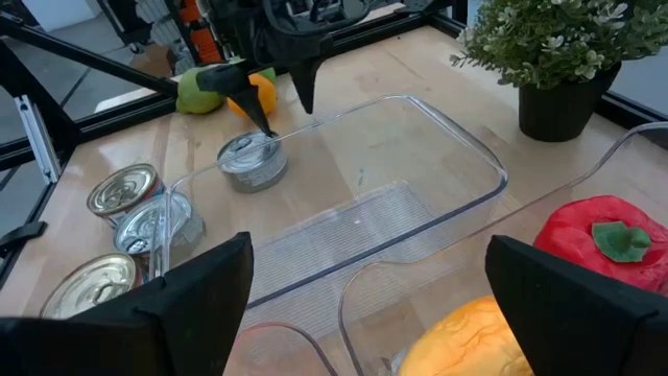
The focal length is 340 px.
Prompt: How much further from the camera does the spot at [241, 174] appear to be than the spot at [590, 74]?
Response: 155 millimeters

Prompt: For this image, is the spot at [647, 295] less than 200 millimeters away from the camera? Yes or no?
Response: yes

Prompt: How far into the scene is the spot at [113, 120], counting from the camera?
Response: 617 millimeters

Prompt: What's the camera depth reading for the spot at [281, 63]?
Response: 376 millimeters

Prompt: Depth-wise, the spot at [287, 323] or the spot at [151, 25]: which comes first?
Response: the spot at [287, 323]

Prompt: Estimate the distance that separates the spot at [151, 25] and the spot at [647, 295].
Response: 2915 millimeters

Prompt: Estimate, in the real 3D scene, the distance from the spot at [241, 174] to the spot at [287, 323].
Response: 197 millimeters

